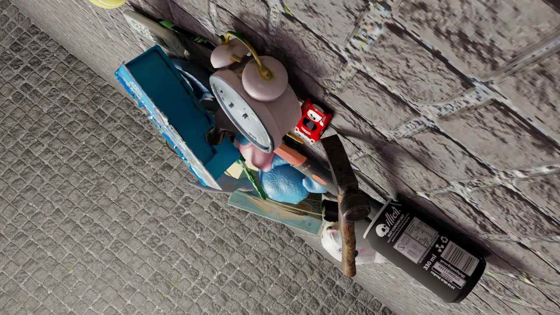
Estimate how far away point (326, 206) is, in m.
0.786
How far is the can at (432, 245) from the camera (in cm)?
55.4
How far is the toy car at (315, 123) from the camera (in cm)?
51.3
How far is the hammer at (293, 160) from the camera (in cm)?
62.5
